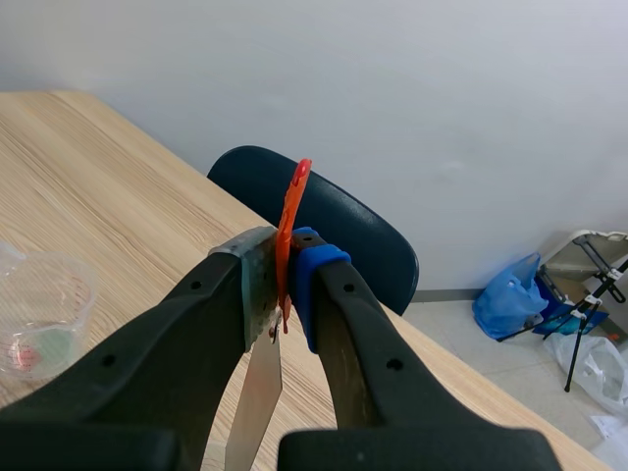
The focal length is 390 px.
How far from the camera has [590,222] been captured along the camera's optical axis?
5.796 ft

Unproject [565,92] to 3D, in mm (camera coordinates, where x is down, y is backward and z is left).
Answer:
(-447, -1205, -782)

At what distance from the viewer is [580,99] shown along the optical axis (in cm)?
124.4

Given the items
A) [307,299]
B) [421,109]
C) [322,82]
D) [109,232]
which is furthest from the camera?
[421,109]

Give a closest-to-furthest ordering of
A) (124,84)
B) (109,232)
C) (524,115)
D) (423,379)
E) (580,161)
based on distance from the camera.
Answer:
(423,379) < (109,232) < (124,84) < (524,115) < (580,161)

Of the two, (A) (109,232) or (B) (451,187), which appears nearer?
(A) (109,232)

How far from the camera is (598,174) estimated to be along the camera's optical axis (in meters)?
1.548

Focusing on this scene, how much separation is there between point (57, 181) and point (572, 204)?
1.822 m

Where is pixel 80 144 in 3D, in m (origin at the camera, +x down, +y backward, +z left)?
(-0.152, -0.653, 0.411)

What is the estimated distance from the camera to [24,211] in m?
0.496

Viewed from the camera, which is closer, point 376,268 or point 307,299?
point 307,299

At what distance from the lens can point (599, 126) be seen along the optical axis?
4.461ft

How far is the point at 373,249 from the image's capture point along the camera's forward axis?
0.639 metres

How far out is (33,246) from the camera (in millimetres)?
459

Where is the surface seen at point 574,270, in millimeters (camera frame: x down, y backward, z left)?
(196, -2010, -1349)

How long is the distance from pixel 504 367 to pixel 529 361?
0.590 ft

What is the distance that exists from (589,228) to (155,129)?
190.2cm

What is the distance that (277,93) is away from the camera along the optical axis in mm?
938

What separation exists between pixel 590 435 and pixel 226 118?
1.852 metres

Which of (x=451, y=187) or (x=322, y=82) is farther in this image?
(x=451, y=187)

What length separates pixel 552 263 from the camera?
1915 mm

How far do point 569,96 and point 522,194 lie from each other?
0.397 m

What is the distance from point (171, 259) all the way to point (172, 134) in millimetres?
507
